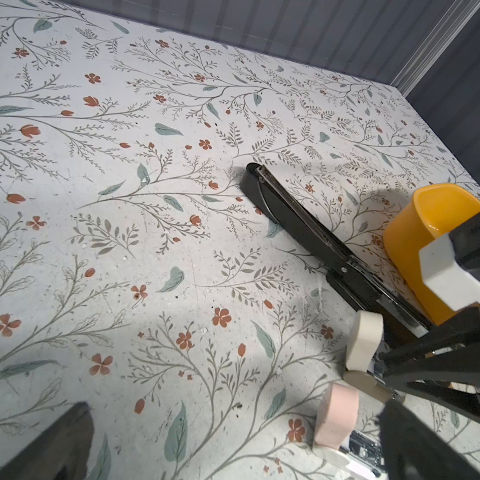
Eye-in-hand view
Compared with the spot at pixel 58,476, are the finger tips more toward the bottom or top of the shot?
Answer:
top
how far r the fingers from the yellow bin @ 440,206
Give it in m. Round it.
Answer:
0.44m
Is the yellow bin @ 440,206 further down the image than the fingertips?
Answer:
no
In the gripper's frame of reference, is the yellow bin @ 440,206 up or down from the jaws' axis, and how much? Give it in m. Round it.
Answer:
0.04m down
